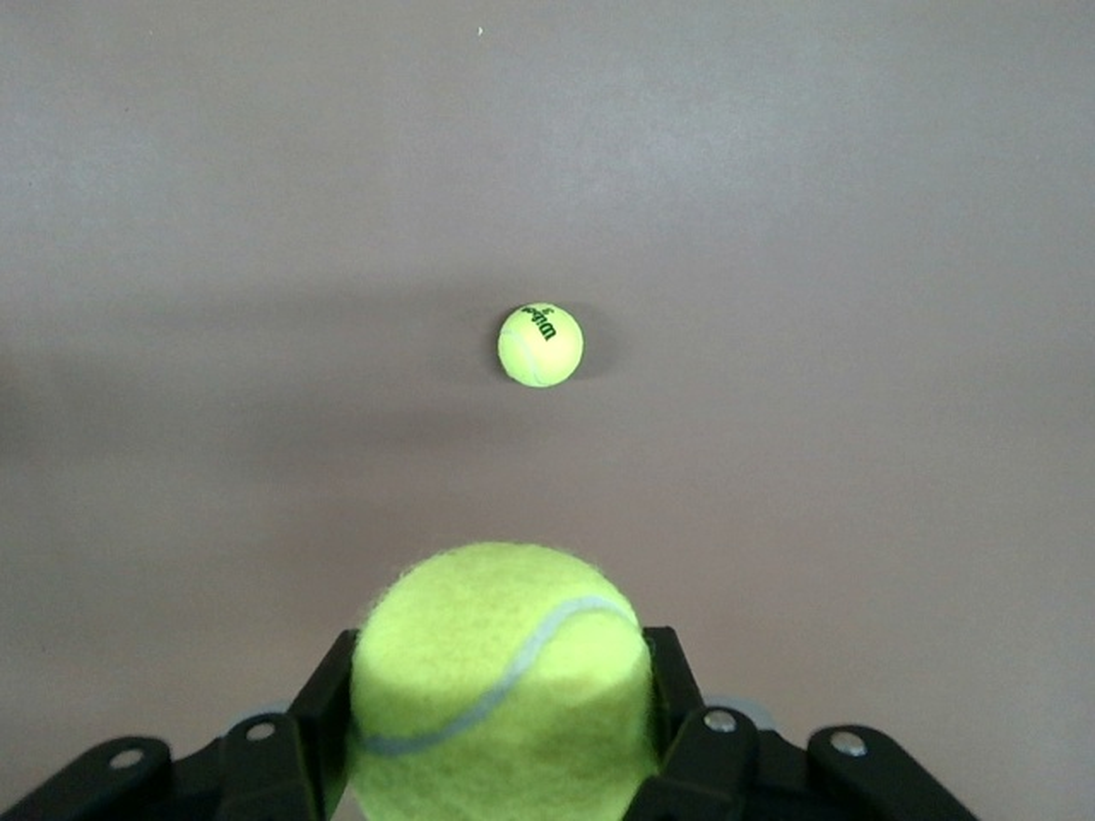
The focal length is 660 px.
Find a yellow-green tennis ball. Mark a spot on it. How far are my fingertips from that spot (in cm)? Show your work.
Where the fingertips would meet: at (507, 654), depth ≈ 16.4 cm
Yellow-green tennis ball: at (541, 342), depth ≈ 51.0 cm
Ahead = object depth - fingertip depth = 51.0 - 16.4 = 34.6 cm
Right of the fingertips ≈ 0.3 cm
Down from the fingertips ≈ -11.4 cm
Total distance = sqrt(ahead^2 + right^2 + down^2) = sqrt(34.6^2 + 0.3^2 + (-11.4)^2) = 36.4 cm
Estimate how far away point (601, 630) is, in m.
0.12
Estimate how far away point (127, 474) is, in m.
0.60
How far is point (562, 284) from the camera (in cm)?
55.7
